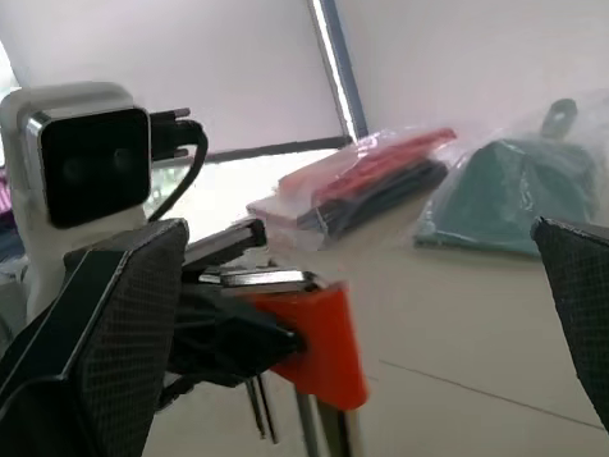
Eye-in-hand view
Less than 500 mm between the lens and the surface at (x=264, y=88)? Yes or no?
no

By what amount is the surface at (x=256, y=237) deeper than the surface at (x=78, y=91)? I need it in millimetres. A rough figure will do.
It's 46 mm farther away.

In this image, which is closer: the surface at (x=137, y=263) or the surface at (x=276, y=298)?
The surface at (x=137, y=263) is closest.

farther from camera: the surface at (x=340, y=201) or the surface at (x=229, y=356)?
The surface at (x=340, y=201).

